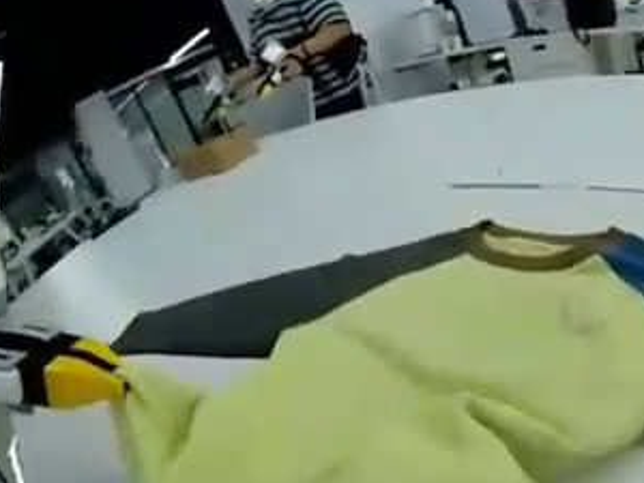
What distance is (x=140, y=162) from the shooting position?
18.601 feet

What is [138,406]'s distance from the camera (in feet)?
0.711

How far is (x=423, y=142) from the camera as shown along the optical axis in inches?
29.59

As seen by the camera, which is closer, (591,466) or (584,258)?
(591,466)

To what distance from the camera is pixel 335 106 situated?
1645 mm

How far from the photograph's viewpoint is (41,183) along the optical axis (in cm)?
488.7

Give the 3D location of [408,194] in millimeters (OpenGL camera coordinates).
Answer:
(108, 61, -566)

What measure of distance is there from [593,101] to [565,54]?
1.612 meters

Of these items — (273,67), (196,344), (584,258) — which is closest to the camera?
(584,258)

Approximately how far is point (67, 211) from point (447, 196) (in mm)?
5666

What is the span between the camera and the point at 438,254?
0.400 metres

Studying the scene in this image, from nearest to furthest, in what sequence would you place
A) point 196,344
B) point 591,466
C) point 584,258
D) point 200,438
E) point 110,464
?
point 591,466
point 200,438
point 584,258
point 110,464
point 196,344

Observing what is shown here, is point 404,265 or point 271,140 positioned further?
point 271,140

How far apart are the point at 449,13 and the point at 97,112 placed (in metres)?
4.631

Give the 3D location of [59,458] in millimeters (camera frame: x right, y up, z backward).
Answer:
(-279, -207, -372)

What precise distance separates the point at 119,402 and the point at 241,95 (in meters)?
1.649

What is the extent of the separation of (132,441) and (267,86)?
1.526 m

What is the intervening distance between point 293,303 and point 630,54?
463.8cm

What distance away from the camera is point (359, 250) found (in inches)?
18.75

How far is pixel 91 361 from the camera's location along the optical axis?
243 millimetres

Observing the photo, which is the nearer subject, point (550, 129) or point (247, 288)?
point (247, 288)

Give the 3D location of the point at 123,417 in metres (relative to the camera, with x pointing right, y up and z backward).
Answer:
(-0.111, -0.091, -0.217)

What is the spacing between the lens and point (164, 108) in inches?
229.15
